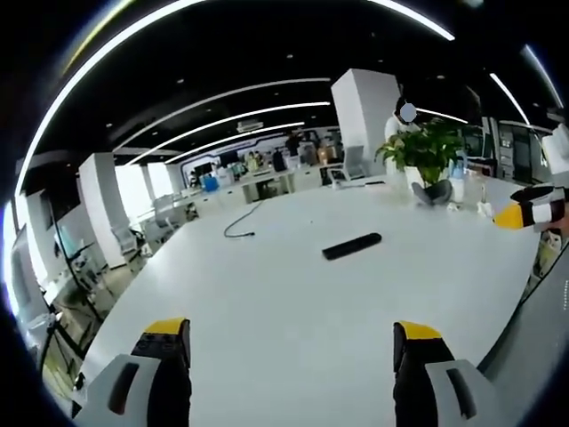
| the surface at (407, 318) to the white worktop @ (267, 294) dist (meters) | 0.25 |
| distance from camera to the white worktop @ (267, 294) (meters) | 0.34 |
| distance between the surface at (207, 157) and the surface at (190, 172) (meters) | 0.69 |
| the surface at (190, 172) camera distance (meters) | 4.85 |
| estimated 3D distance, the surface at (170, 152) to the surface at (416, 232) (meters) | 6.34 |
| deeper object, the surface at (391, 196) vs the surface at (407, 318) | surface at (391, 196) |
